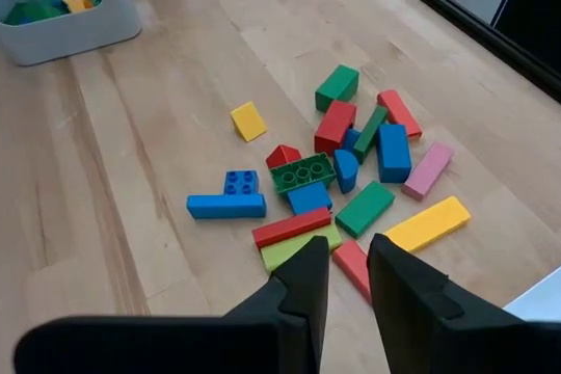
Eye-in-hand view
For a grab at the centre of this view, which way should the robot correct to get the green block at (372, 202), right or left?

right

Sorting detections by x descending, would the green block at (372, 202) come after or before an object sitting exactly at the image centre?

before

